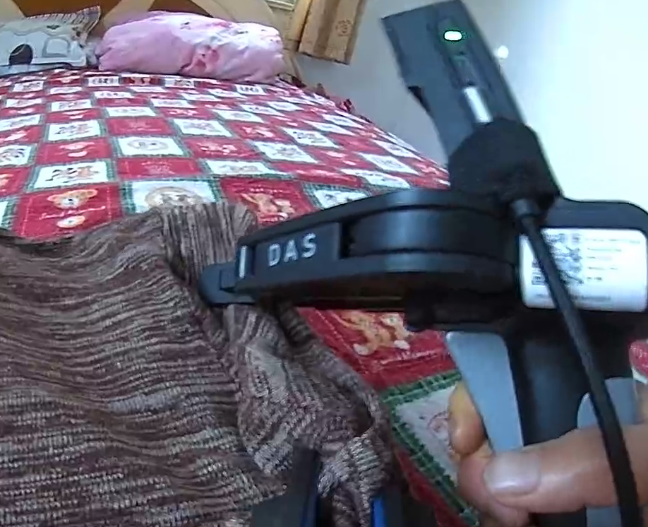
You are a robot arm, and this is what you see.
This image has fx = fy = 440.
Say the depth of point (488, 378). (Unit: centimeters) 12 cm
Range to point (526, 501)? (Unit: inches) 4 in
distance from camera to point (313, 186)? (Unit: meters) 0.47 m
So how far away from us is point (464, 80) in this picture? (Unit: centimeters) 11 cm
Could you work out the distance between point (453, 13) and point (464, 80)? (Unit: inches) 1 in
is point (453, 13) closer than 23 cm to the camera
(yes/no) yes
